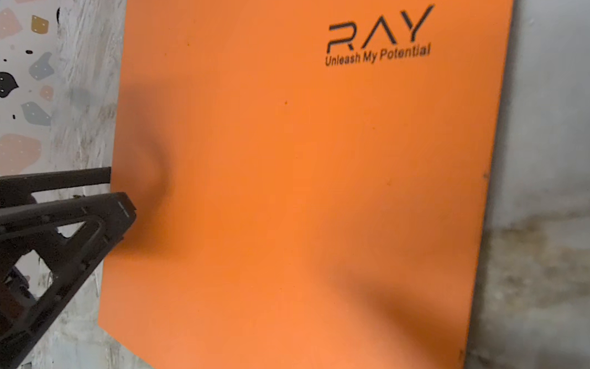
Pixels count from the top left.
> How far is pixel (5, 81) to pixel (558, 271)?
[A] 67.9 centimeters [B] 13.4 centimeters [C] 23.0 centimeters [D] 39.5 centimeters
A
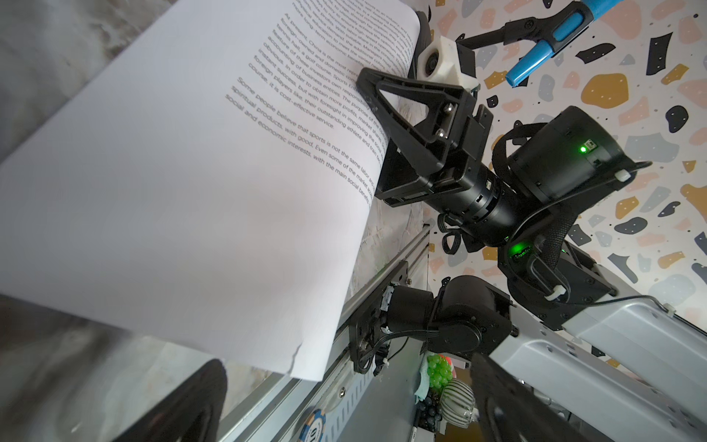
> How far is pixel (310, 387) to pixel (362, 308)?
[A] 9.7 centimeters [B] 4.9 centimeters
A
